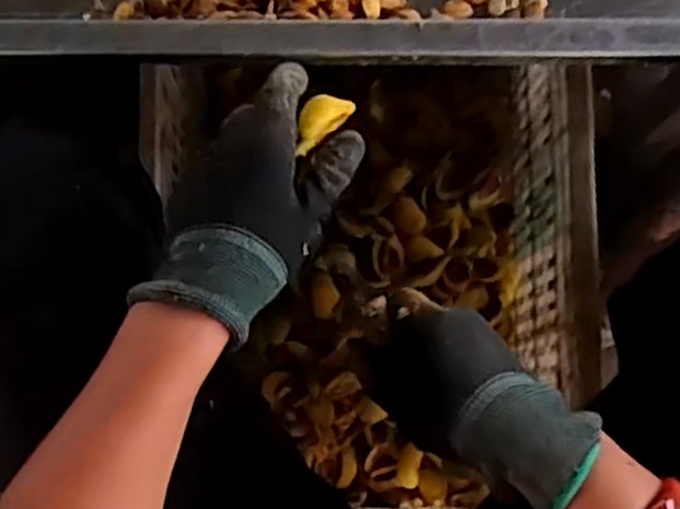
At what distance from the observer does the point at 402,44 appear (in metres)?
0.482

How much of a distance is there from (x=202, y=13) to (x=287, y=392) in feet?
1.405

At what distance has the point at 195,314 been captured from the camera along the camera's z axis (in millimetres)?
374

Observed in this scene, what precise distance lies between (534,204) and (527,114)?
0.282 feet

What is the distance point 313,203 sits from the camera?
0.421 meters

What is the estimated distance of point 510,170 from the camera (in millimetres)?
860

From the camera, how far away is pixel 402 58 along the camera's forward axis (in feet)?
1.590

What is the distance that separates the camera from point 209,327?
1.233ft

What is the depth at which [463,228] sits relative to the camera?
827 mm

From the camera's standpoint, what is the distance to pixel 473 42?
485mm

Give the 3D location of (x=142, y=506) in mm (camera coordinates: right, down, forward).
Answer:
(-94, 120, 370)

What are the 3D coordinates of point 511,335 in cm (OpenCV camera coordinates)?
(16.5, 8.2, 82.4)

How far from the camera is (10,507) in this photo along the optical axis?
0.342 meters

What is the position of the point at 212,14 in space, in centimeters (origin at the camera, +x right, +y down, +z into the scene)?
(-8.0, -14.7, 50.3)
